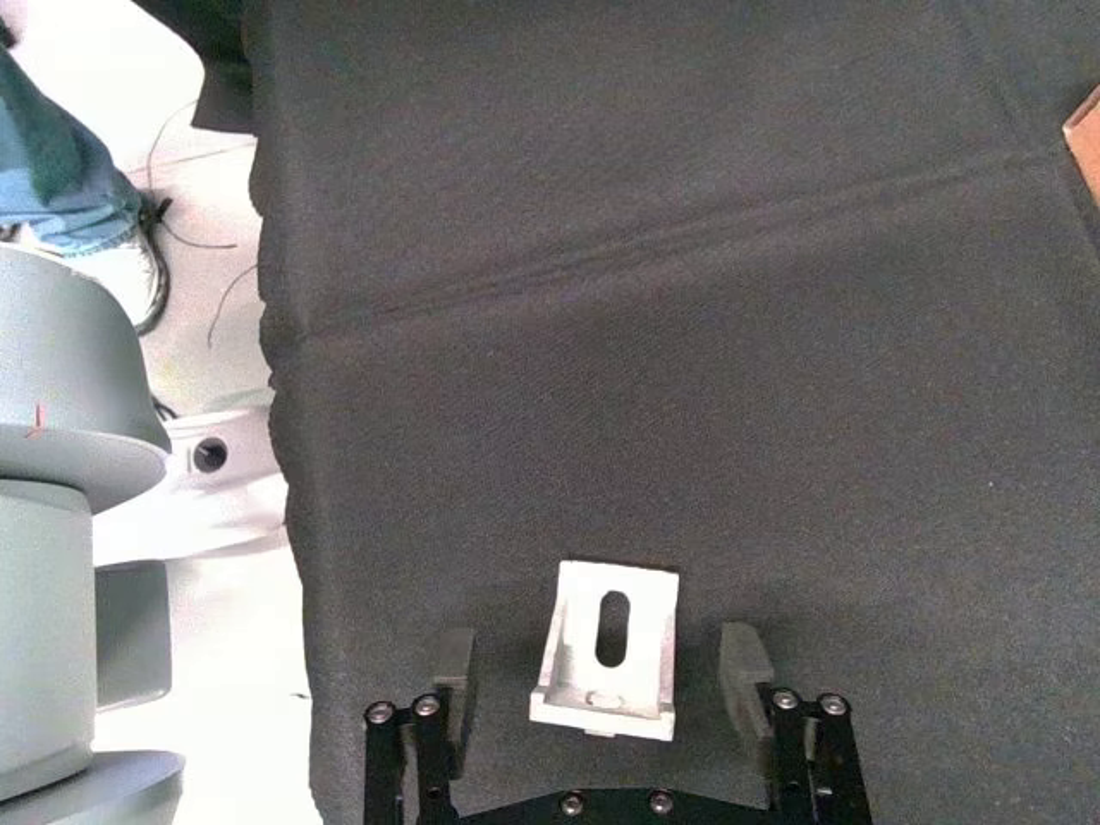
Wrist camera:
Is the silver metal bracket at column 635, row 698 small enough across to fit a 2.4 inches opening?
yes
